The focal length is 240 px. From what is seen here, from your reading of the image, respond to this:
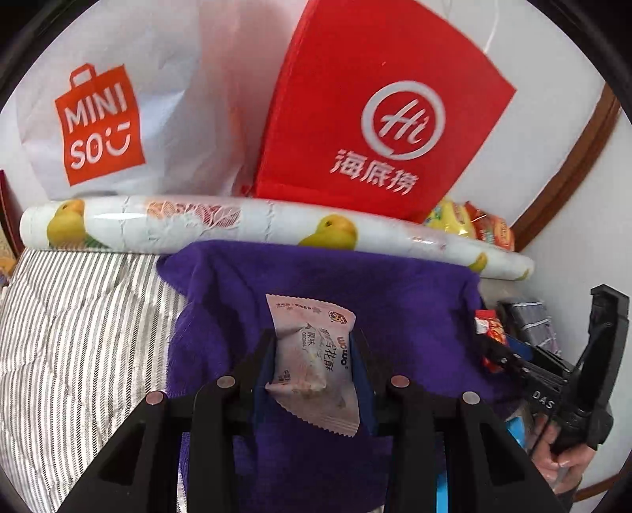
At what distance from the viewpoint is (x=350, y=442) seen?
145 mm

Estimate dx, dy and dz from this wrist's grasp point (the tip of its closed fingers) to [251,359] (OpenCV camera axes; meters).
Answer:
(-0.023, -0.002, -0.043)

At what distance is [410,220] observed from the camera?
288 mm

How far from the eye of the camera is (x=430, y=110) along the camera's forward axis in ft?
0.544

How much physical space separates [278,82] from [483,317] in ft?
0.988

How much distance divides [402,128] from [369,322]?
186 millimetres

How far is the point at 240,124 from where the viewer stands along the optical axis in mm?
195

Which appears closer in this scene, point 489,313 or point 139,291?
point 139,291

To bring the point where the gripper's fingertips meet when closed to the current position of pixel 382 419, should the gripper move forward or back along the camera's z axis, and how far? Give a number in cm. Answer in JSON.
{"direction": "back", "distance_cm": 6.8}

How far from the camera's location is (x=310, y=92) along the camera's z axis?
0.501 ft

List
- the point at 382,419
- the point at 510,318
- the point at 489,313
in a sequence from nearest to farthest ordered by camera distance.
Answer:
1. the point at 382,419
2. the point at 489,313
3. the point at 510,318

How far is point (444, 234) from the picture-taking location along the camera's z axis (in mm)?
263

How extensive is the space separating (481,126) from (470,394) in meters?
0.263

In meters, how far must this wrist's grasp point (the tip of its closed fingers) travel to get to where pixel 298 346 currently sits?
0.020

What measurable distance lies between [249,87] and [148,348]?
287 mm

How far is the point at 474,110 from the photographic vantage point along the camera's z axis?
0.529 feet

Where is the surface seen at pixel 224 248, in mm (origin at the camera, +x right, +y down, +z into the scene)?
(-67, -20, 177)

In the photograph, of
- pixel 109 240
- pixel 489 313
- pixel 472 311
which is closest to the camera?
pixel 109 240

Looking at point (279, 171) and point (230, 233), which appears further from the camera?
point (279, 171)

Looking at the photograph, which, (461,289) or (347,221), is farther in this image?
(461,289)

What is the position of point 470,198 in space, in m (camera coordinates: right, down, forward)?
(0.339, -0.161, 0.422)

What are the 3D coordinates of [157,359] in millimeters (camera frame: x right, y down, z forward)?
(-114, 63, 144)

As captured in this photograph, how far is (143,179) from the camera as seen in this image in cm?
15.0

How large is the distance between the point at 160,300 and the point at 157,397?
134 millimetres

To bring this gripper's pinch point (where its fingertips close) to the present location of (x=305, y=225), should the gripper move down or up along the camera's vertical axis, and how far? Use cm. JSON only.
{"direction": "up", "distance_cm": 7.4}

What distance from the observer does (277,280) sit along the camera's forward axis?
0.666 feet

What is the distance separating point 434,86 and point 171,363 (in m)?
0.286
